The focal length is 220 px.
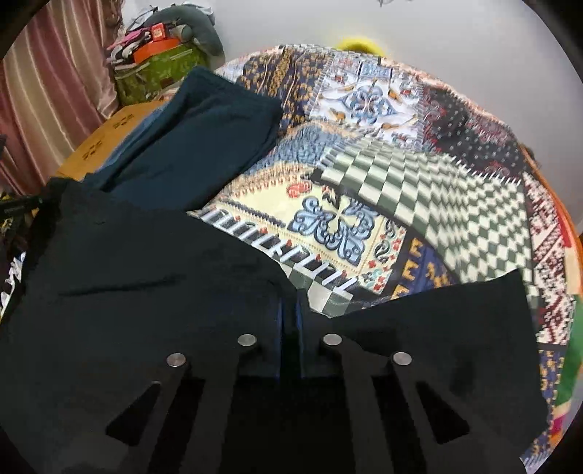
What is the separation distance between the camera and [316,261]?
0.132 metres

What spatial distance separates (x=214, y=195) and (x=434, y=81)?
525mm

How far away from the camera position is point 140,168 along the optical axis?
0.255m

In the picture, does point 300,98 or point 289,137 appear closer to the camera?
point 289,137

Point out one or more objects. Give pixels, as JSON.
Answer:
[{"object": "black fabric pants", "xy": [139, 292]}]

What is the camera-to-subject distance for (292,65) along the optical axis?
0.365 m

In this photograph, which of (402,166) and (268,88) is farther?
(268,88)

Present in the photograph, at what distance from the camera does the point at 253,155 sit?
0.900ft

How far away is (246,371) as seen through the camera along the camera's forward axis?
0.210 feet

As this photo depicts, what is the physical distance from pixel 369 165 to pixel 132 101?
171.4 centimetres

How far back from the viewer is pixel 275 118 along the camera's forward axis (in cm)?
29.6

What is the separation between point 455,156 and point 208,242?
0.340 meters

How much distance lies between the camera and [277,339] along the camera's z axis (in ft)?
0.265

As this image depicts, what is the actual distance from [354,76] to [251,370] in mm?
488

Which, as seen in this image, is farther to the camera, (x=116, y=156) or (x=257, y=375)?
(x=116, y=156)

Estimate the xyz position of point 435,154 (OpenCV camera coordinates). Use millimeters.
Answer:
(210, -121, 245)

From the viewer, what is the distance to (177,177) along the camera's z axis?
24.8 cm

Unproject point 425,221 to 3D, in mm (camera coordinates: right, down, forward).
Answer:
(107, -16, 147)
